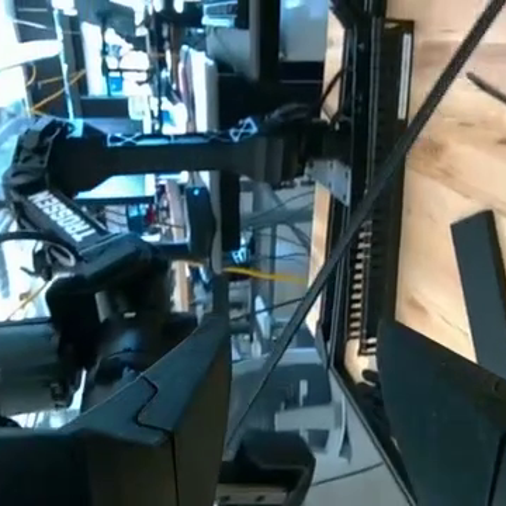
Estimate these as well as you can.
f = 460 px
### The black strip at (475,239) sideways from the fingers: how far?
0.172m right

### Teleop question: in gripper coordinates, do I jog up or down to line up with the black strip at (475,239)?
down

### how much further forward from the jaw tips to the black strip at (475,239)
0.299m

